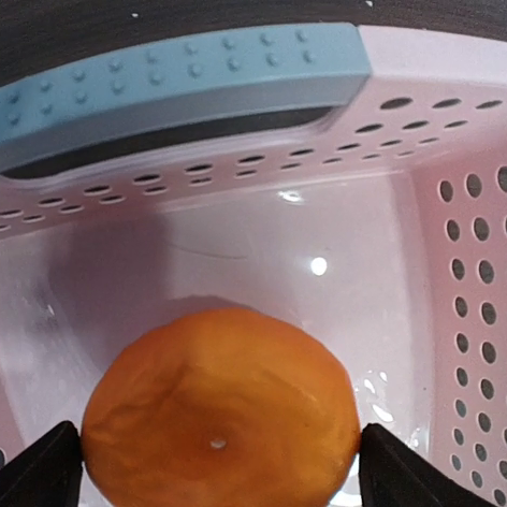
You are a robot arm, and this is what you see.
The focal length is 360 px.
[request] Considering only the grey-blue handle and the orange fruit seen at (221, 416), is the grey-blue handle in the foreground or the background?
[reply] The foreground.
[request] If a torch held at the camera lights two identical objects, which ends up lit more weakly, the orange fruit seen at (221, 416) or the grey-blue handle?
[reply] The orange fruit.
